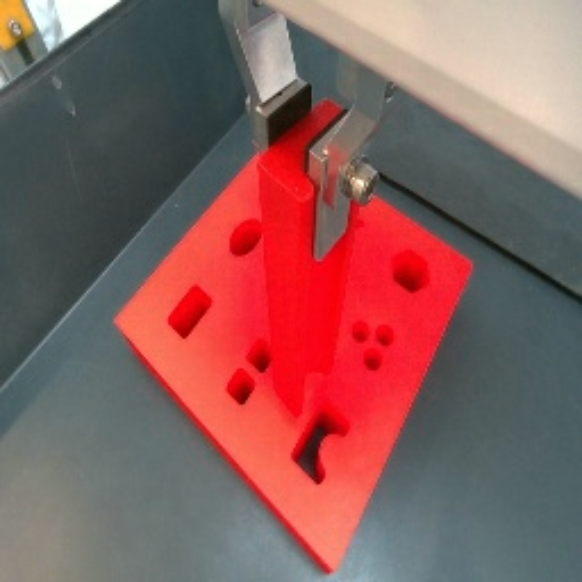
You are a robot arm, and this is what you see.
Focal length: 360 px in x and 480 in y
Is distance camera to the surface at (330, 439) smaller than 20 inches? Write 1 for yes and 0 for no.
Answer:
1
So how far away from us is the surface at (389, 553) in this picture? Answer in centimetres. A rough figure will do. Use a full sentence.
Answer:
In this image, the depth of the surface at (389, 553) is roughly 27 centimetres.
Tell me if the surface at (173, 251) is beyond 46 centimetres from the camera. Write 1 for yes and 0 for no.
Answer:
0
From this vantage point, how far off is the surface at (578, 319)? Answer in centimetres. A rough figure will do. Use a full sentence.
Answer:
From where the picture was taken, the surface at (578, 319) is about 35 centimetres away.
